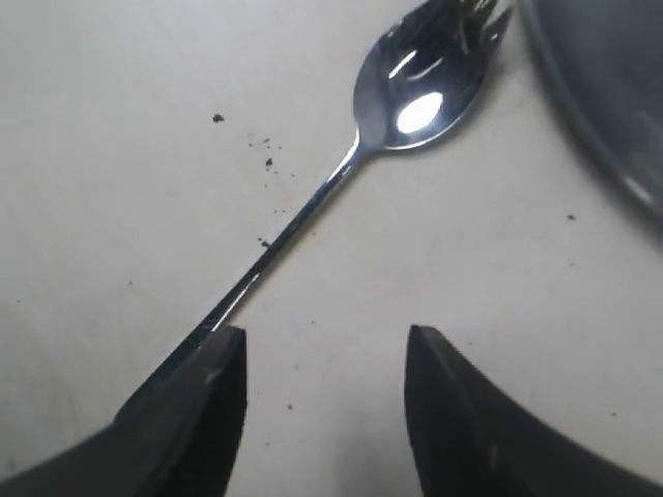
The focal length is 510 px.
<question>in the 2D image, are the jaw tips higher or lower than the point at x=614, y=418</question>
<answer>higher</answer>
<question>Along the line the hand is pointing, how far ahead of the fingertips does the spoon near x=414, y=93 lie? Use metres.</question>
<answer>0.08 m</answer>
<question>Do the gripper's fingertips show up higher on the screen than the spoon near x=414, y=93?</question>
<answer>no</answer>
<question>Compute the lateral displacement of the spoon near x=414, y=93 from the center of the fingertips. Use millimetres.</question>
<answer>right by 31 mm</answer>
